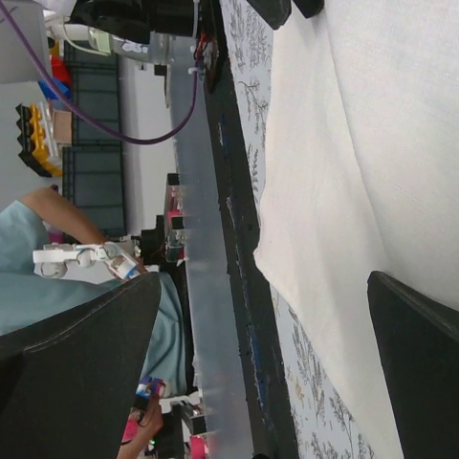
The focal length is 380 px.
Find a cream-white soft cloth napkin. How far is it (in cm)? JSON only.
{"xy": [319, 249], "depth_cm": 20.5}
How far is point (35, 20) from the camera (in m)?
1.008
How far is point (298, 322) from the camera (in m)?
0.244
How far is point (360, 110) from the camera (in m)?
0.156
